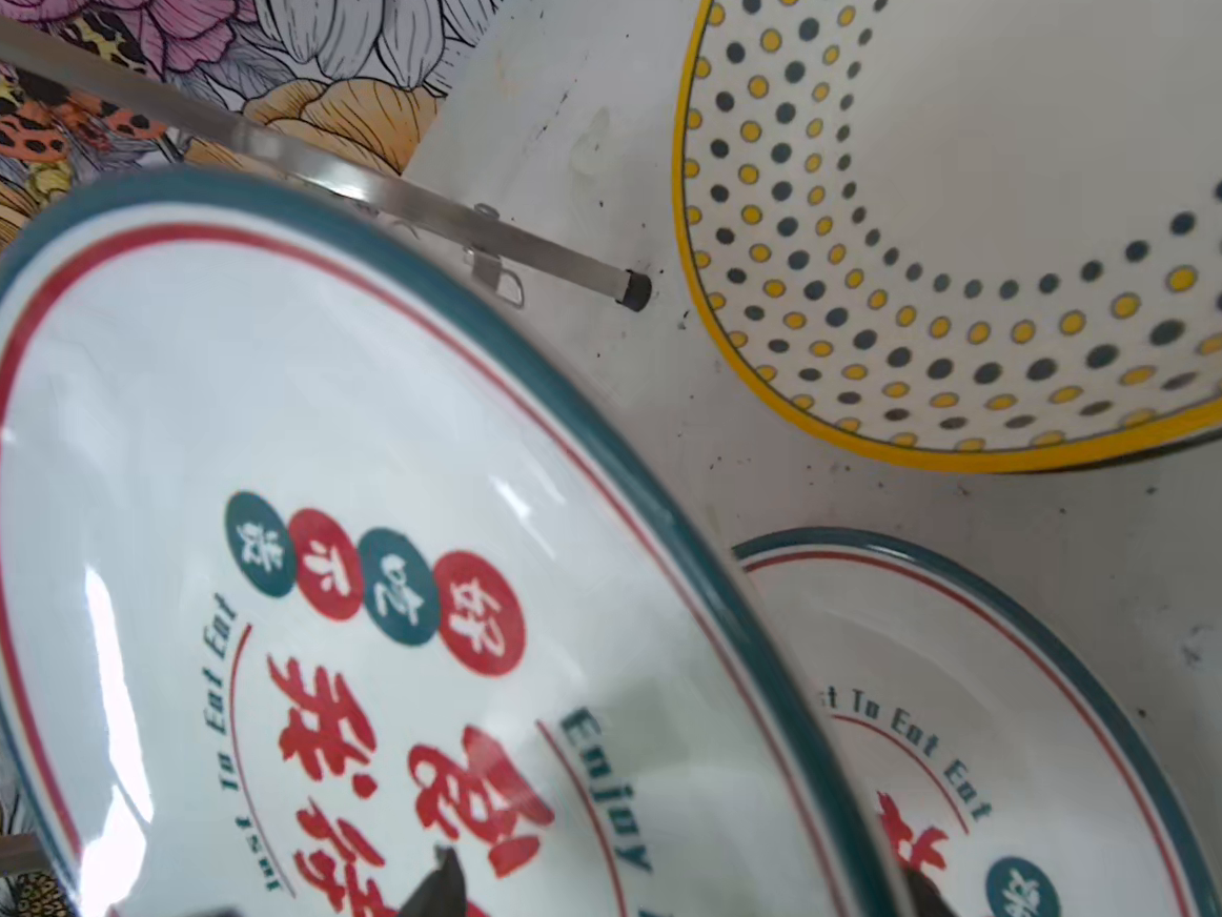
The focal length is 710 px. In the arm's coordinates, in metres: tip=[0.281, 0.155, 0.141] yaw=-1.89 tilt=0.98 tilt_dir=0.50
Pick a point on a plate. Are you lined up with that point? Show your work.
Plate: pixel (1134, 121)
Spot straight below the gripper: (1037, 766)
Error right in the picture ≈ 0.033 m
Error up in the picture ≈ 0.147 m
Picture right, in the arm's axes = (cos(yaw), sin(yaw)) = (cos(-1.89), sin(-1.89)) = (-0.314, -0.949)
Picture up, in the arm's axes = (-sin(yaw), cos(yaw)) = (0.949, -0.314)
Move = error right × picture right + error up × picture up = 0.033 × (-0.314, -0.949) + 0.147 × (0.949, -0.314) = (0.129, -0.077) m
Goal = tip + move = (0.281, 0.155) + (0.129, -0.077) = (0.410, 0.078) m
Distance to move = √(0.129² + (-0.077)²) = 0.150 m
Lined up (within 0.02 m)? 0.150 ≥ 0.02, so no
